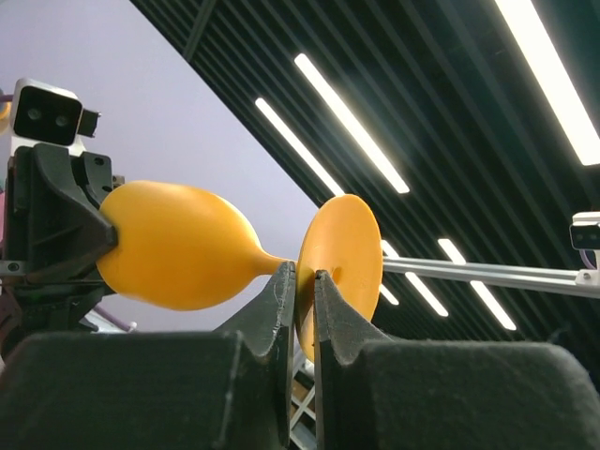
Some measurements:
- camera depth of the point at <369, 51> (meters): 1.913
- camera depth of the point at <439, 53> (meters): 1.655
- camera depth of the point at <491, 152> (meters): 1.950
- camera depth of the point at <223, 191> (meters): 0.898
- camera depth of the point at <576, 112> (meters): 1.494
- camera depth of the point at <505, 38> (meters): 1.481
